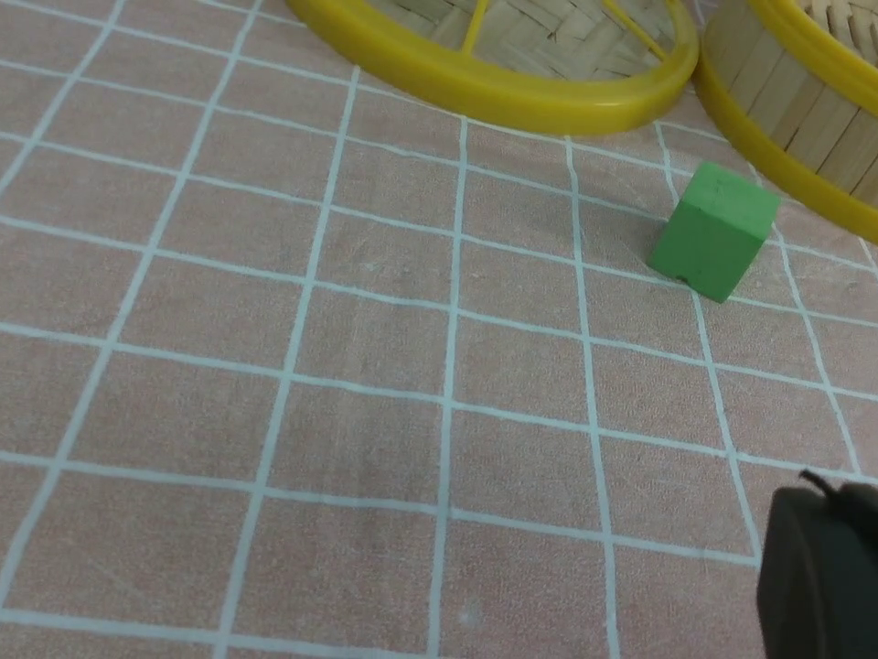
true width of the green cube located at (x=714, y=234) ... 3 centimeters.
